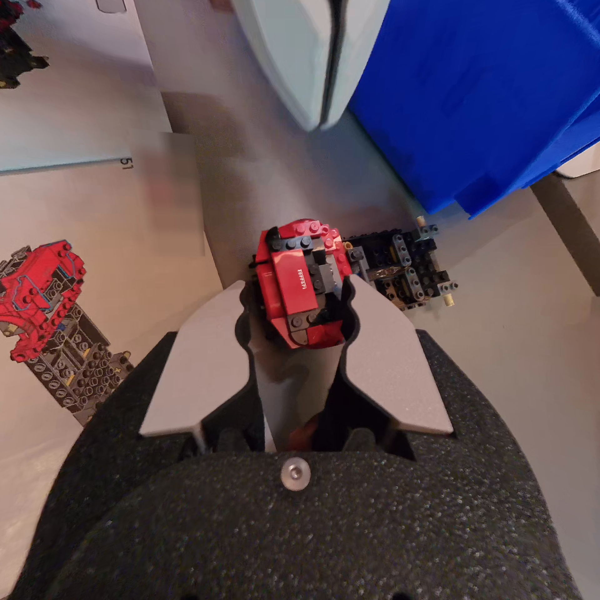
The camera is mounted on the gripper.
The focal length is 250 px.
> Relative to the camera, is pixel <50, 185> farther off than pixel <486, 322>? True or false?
false
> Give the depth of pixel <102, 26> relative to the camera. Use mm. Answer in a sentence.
The photo places pixel <102, 26> at a depth of 164 mm.
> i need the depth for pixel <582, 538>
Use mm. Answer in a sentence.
From the look of it, pixel <582, 538> is 158 mm from the camera.
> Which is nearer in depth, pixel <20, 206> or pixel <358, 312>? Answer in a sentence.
From the camera's viewpoint, the closer of pixel <20, 206> and pixel <358, 312> is pixel <358, 312>.
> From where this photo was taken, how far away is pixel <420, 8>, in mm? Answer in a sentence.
The distance between the lens and pixel <420, 8> is 119 mm.
